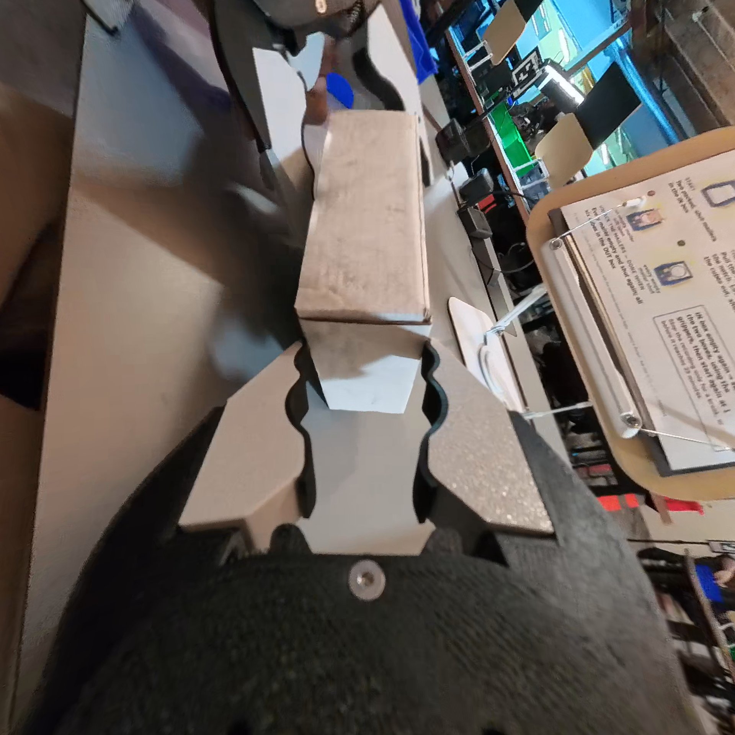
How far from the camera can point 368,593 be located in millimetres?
52

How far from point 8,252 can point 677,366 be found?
0.528m

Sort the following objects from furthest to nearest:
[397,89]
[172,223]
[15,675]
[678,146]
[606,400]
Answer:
[678,146], [606,400], [397,89], [172,223], [15,675]

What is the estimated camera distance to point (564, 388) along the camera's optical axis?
207.0 centimetres

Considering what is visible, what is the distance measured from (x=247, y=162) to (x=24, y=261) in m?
0.156

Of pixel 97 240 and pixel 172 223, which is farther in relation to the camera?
pixel 172 223

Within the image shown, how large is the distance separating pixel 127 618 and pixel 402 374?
0.404 feet

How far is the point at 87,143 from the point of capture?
153mm

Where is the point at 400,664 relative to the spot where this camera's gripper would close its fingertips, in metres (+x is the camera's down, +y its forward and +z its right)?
(0.054, -0.111, 0.004)

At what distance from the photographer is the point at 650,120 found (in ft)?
16.040

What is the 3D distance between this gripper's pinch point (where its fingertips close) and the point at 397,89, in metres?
0.167

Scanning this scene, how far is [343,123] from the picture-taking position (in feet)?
0.566

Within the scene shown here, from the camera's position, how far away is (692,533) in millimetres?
4971

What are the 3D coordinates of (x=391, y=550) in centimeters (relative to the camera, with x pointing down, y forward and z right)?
(12.5, 21.0, 1.6)

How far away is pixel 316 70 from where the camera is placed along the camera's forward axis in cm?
17.8

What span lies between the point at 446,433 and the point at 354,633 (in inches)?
1.94

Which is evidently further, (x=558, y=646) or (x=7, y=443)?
(x=7, y=443)

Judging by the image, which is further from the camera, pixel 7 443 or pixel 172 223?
pixel 172 223

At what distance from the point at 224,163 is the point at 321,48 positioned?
0.303 feet

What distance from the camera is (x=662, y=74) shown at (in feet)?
15.868

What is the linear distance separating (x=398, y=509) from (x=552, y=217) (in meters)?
0.342

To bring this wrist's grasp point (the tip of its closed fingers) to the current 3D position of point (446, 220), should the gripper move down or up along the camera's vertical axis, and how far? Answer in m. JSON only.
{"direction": "up", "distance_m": 0.255}

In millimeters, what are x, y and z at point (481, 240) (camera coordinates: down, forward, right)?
(-293, 715, 265)

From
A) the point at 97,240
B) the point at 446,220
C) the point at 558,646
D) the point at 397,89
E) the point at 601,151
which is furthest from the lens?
the point at 601,151

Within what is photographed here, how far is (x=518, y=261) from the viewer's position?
1.822 metres

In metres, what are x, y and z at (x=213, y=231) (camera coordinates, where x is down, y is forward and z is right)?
(-0.084, 0.191, -0.095)

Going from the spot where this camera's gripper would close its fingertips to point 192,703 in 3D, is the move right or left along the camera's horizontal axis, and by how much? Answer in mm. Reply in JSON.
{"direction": "left", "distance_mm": 22}
